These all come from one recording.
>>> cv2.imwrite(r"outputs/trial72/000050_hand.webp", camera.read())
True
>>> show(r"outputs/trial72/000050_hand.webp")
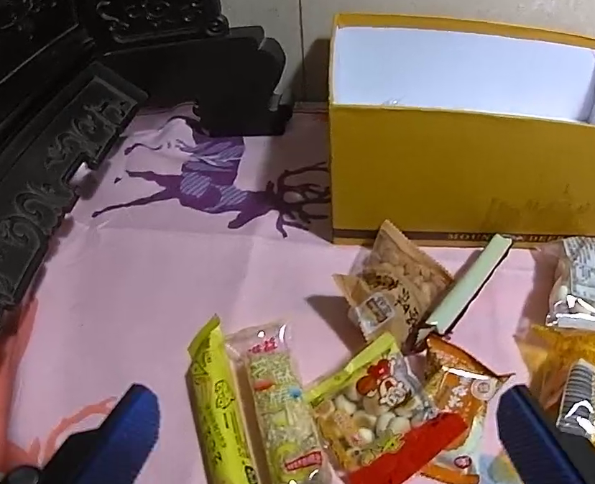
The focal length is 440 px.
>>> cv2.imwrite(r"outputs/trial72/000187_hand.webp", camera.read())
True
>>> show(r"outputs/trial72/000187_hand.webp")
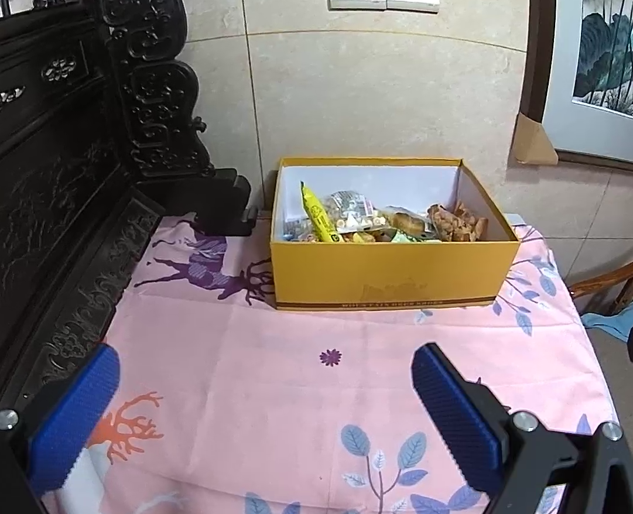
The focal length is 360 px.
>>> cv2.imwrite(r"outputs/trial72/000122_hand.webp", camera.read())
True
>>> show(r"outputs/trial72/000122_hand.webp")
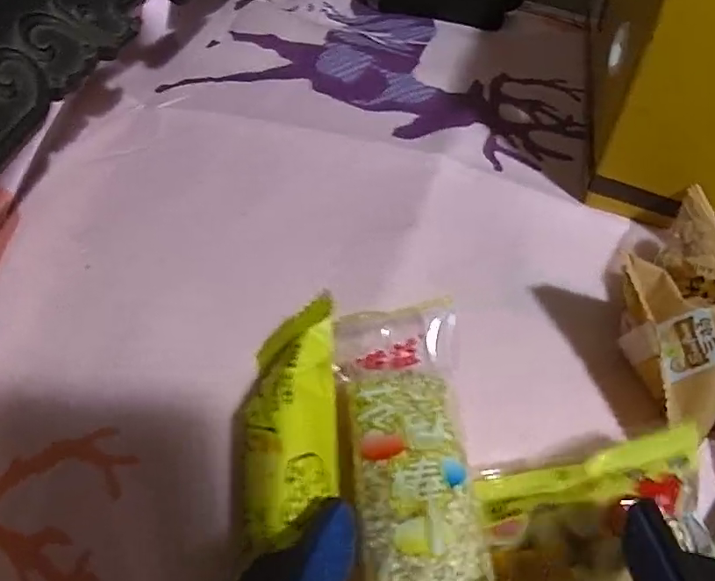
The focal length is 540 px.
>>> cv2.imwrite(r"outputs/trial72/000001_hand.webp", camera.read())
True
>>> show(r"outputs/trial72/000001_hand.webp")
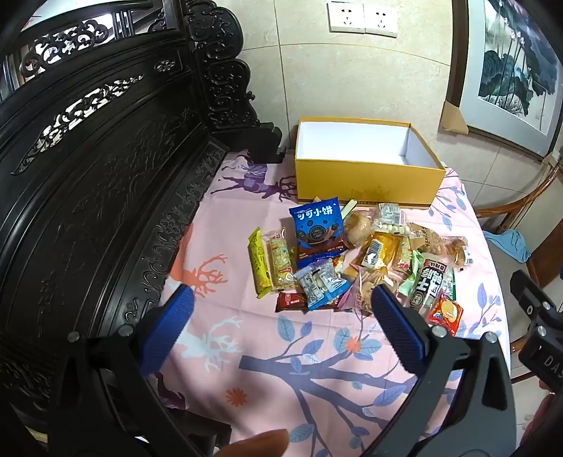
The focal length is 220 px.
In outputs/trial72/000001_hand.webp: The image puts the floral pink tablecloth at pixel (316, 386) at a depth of 24.5 cm.
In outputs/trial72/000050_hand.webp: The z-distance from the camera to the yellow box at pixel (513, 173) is 27.4 cm.
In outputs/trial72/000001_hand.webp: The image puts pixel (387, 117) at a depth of 51.5 cm.
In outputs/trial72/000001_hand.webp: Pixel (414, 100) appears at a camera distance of 44.9 cm.
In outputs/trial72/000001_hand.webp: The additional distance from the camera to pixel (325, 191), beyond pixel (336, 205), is 6.5 cm.
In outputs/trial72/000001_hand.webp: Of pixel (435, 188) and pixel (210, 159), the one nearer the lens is pixel (435, 188).
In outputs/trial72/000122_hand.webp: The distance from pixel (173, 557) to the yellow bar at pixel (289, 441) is 5.1 cm.
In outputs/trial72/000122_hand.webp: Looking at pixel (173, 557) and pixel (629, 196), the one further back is pixel (629, 196).
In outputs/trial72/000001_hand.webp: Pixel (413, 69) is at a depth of 38.1 cm.
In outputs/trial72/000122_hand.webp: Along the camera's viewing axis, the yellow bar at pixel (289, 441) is 12.6 cm out.
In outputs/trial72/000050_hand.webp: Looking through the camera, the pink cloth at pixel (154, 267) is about 34.0 cm away.
